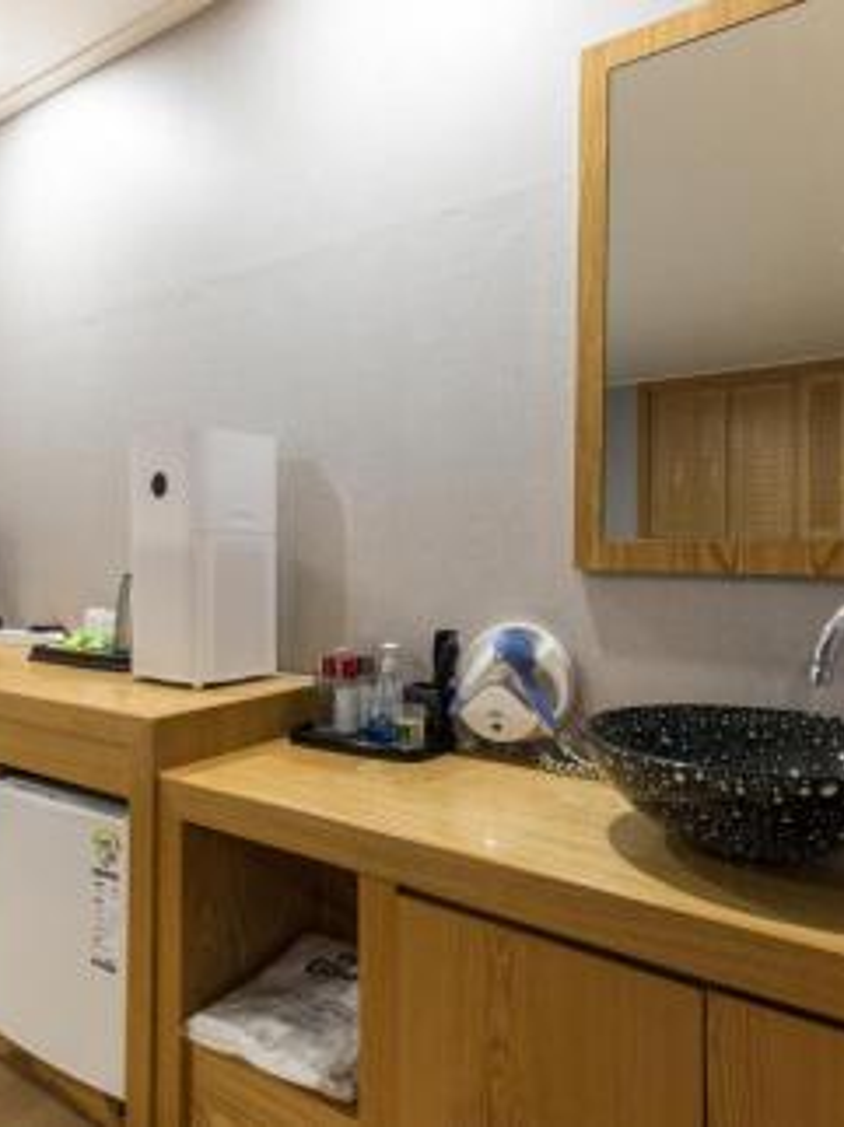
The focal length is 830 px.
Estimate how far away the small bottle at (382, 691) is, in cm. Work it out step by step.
Edges: (388, 641), (382, 742)
Physical size: about 21.1 cm
Size in the image = sqrt((388 - 382)^2 + (742 - 641)^2) = 101 px
Distance = focal length * physical size / size in the image = 830 * 21.1 / 101 = 173.4 cm
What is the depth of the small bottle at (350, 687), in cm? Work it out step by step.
Edges: (349, 649), (347, 736)
Physical size: about 18.3 cm
Size in the image = sqrt((349 - 347)^2 + (736 - 649)^2) = 87 px
Distance = focal length * physical size / size in the image = 830 * 18.3 / 87 = 174.6 cm
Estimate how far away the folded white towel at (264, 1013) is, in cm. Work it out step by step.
Edges: (326, 935), (326, 1099)
Physical size: about 28.8 cm
Size in the image = 1099 - 935 = 164 px
Distance = focal length * physical size / size in the image = 830 * 28.8 / 164 = 145.8 cm
